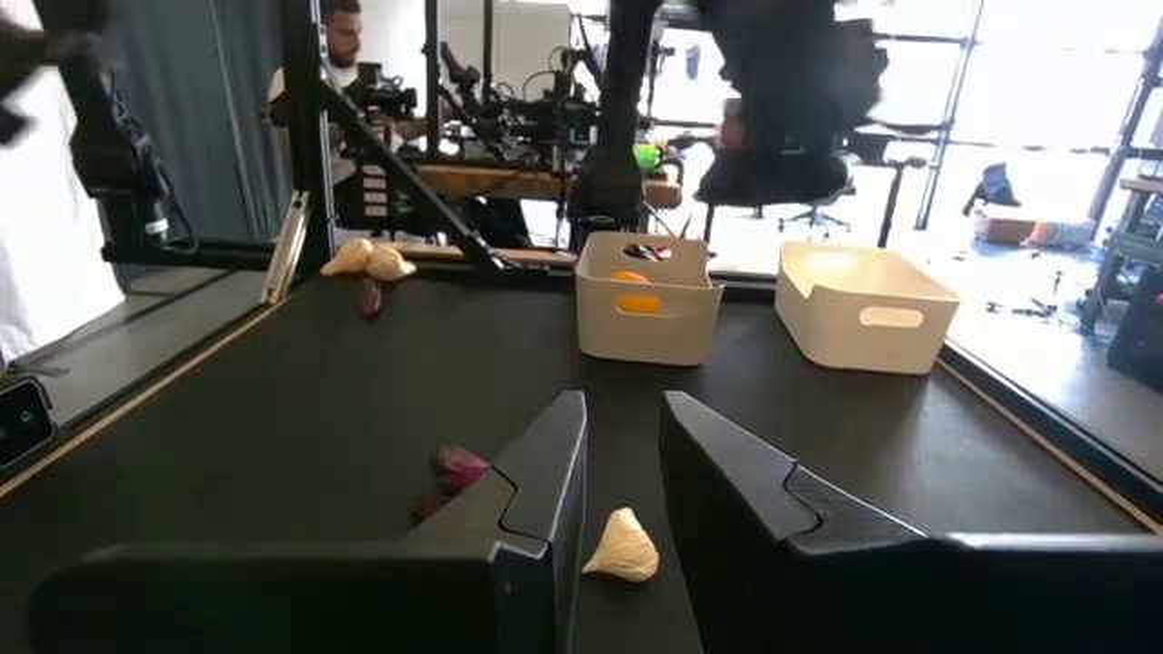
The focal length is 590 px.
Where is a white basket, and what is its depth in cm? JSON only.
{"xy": [667, 336], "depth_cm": 55.7}
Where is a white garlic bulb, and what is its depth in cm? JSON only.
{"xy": [389, 269], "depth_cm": 74.4}
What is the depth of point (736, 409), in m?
0.487
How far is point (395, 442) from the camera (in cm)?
41.8
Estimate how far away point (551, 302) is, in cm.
72.2
